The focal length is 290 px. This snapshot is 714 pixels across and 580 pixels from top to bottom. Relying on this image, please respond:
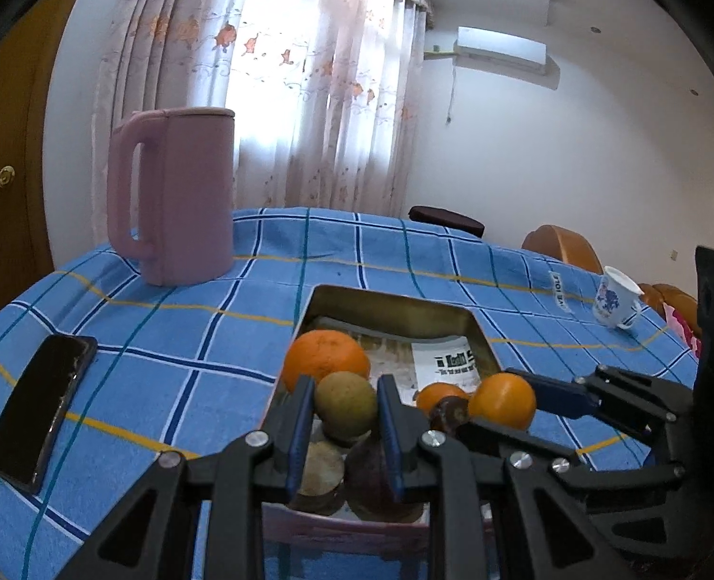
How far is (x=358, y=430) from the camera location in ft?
0.335

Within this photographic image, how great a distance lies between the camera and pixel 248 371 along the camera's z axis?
20.4 centimetres

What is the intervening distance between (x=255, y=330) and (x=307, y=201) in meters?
1.269

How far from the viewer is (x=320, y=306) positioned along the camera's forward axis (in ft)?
0.859

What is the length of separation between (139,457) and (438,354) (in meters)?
0.253

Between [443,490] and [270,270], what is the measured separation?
0.356 meters

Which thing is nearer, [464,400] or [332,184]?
[464,400]

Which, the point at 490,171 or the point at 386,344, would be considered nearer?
the point at 386,344

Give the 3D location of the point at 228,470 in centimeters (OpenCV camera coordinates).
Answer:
(-3.3, 4.6, 5.9)

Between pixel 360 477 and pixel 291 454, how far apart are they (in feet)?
0.197

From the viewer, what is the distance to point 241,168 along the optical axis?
1.082 meters

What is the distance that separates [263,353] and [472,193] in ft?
8.432

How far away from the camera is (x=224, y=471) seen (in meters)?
0.058

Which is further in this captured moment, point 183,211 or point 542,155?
point 542,155

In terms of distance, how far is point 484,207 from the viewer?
2343 millimetres

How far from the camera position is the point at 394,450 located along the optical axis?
0.241 feet

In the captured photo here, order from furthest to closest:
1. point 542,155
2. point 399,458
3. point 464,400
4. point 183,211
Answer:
point 542,155 > point 183,211 > point 464,400 > point 399,458

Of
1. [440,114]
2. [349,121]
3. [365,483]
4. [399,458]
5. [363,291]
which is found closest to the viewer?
[399,458]

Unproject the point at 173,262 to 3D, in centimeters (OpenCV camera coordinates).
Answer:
(-21.4, -3.6, 29.3)

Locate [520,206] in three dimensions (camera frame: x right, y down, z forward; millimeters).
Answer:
(1428, -749, 2195)

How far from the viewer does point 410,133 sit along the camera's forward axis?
86.52 inches

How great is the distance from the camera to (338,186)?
1668mm

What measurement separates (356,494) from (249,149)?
1262 mm
